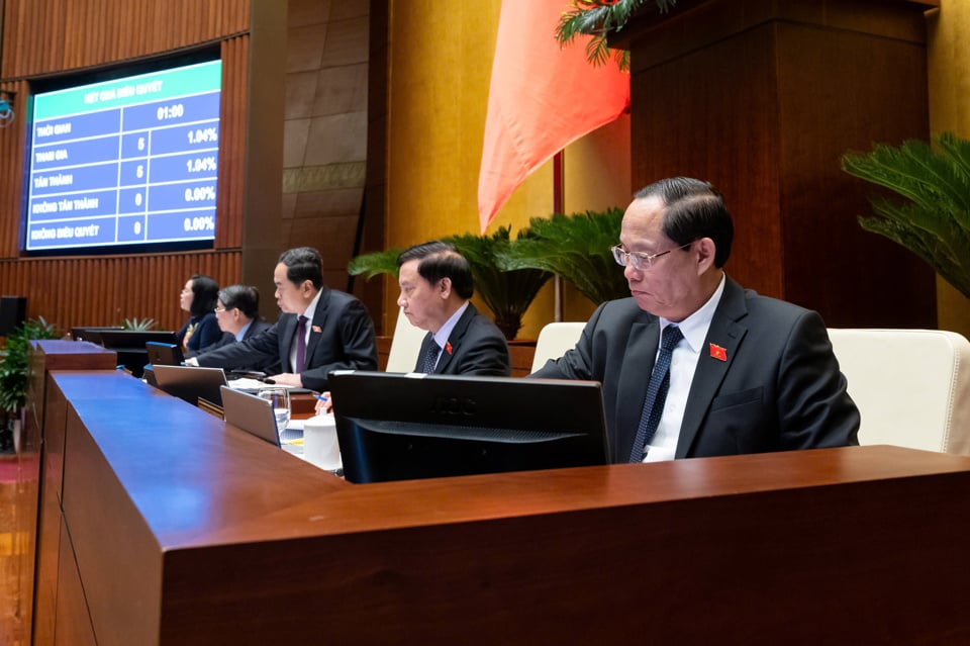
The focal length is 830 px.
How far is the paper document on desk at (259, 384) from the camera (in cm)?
295.7
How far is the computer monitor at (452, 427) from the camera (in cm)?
103.7
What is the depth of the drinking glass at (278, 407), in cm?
220.7
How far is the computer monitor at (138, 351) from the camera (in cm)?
413.3
